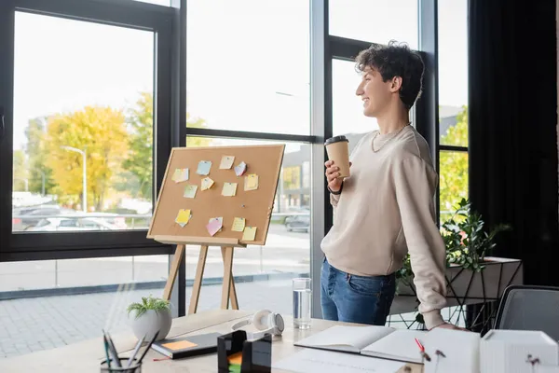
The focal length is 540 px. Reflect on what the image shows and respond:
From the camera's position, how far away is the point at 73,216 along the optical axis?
9.11ft

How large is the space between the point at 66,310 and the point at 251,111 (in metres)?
1.53

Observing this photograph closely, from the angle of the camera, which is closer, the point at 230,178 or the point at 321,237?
the point at 230,178

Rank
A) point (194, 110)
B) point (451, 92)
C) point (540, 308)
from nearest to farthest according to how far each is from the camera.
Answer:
point (540, 308) → point (194, 110) → point (451, 92)

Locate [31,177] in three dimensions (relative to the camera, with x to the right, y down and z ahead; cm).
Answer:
(-122, -4, 266)

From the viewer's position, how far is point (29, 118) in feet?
8.76

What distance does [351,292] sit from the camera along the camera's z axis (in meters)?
1.83

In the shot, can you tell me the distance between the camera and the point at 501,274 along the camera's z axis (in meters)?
3.50

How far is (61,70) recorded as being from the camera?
9.14 ft

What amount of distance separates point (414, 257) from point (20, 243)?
1.95m

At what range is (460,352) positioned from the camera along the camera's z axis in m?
1.00

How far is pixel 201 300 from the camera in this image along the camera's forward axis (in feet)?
10.3

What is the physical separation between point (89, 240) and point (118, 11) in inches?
47.8

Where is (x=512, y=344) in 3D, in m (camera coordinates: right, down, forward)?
(0.39, 0.26, 0.90)

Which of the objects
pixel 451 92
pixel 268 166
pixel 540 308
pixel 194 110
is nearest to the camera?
pixel 540 308

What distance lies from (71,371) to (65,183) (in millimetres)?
1703

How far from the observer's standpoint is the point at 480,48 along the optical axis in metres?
4.11

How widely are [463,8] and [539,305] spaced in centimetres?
318

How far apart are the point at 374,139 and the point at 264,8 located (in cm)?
176

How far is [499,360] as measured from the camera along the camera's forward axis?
0.92 meters

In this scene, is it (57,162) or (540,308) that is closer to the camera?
(540,308)

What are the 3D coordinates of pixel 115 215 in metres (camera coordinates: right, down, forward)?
(-0.88, 0.16, 2.88)

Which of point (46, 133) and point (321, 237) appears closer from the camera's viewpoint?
point (46, 133)
